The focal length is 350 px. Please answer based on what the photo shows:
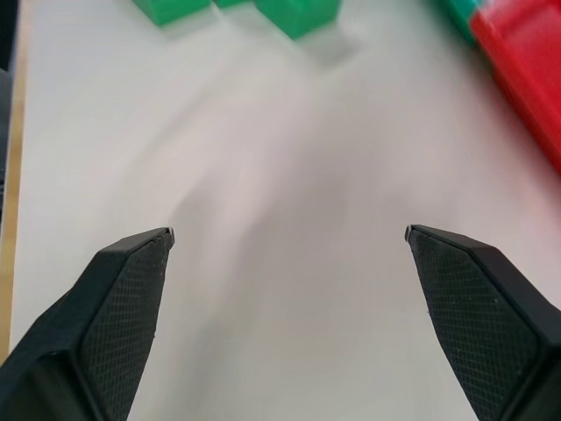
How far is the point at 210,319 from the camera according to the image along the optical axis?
0.373 ft

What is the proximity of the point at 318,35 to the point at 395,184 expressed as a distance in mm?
98

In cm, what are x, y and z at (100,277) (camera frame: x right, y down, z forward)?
(-3.4, 1.3, 6.6)

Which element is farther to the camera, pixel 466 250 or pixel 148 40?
pixel 148 40

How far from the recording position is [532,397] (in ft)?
0.19

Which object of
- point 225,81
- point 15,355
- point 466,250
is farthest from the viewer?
point 225,81

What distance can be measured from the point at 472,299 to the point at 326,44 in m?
0.16

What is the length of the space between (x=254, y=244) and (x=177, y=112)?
0.07 m

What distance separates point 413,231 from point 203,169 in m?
0.09

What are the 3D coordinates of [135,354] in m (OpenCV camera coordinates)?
(-0.030, 0.031, 0.073)

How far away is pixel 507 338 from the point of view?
62mm

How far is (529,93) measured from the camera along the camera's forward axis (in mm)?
150

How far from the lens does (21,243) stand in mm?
121

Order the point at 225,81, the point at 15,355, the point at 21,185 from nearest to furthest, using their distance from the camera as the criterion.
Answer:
the point at 15,355
the point at 21,185
the point at 225,81

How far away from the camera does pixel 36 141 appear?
14.0 centimetres

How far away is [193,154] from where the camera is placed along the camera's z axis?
148mm

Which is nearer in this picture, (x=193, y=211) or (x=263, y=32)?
(x=193, y=211)

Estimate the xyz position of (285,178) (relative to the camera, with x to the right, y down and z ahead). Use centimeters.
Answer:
(0.4, -1.3, 14.7)

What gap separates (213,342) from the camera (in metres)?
0.11

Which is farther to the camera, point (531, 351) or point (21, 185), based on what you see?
point (21, 185)

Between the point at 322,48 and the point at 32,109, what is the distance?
14.1 centimetres

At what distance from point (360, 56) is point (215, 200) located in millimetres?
114

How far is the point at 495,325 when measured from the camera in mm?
65
